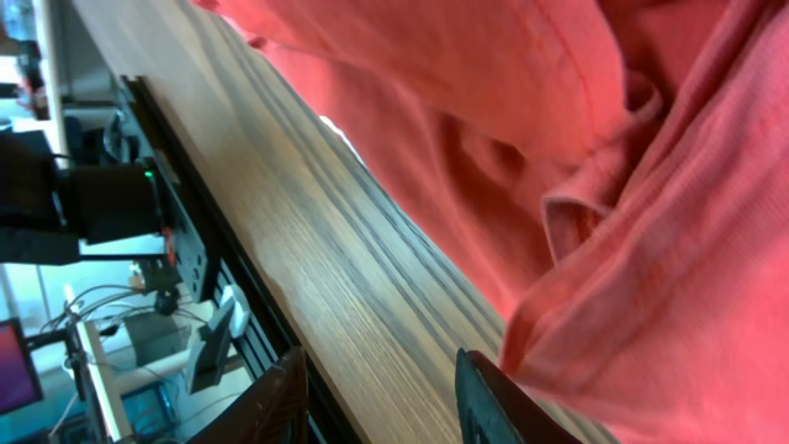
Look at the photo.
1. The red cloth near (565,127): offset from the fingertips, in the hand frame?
right by 4.1 cm, then up by 5.2 cm, then forward by 2.3 cm
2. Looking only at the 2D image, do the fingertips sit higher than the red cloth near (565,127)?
no
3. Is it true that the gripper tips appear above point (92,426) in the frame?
yes
